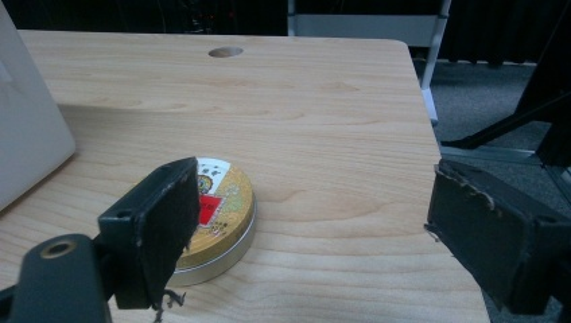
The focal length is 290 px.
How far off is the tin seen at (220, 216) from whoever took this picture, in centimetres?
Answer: The depth is 14.0 cm.
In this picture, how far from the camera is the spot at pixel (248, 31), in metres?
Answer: Maybe 2.168 m.
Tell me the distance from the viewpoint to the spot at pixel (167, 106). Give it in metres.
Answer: Roughly 0.287 m from the viewpoint.
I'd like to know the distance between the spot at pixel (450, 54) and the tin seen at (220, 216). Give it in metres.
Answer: It's about 2.435 m.
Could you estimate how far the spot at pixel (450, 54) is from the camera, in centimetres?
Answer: I'd estimate 209.1 cm.
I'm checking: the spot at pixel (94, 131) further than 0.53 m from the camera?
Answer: no
